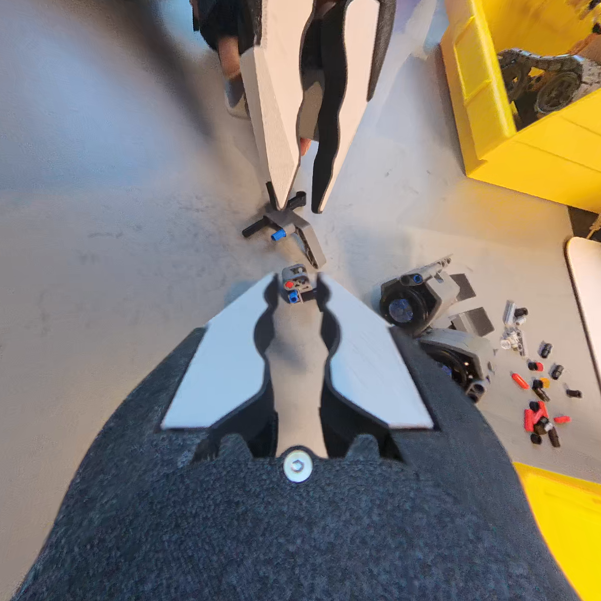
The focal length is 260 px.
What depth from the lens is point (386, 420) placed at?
0.064 m

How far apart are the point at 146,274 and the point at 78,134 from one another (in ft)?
0.300

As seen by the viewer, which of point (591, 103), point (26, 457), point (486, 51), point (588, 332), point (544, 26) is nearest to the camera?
point (26, 457)

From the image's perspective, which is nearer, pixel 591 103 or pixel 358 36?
pixel 358 36

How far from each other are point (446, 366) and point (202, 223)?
0.172m

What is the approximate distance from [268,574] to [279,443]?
11.5 centimetres

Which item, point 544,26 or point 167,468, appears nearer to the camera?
point 167,468

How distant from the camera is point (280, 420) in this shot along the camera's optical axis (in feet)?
0.489

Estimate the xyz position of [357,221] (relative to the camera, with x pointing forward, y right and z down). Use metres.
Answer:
(0.202, 0.045, -0.063)

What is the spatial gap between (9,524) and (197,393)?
0.117 m

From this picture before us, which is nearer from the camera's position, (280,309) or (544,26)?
(280,309)

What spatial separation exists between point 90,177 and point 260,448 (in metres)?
0.180

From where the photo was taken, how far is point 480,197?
261 mm

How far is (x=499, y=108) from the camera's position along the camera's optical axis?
21.4cm

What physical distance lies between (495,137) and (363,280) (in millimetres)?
171

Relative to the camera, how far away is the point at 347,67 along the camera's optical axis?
12.9 centimetres

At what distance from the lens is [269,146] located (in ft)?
0.400

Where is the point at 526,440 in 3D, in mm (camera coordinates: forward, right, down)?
(208, 184, 114)

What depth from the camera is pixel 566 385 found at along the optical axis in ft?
0.786

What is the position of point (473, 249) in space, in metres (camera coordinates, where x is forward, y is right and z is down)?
(0.240, 0.161, -0.047)

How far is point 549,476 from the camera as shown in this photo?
12.8 cm

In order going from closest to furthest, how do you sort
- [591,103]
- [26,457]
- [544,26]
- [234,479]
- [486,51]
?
1. [234,479]
2. [26,457]
3. [591,103]
4. [486,51]
5. [544,26]

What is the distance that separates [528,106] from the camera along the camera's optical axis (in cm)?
27.7
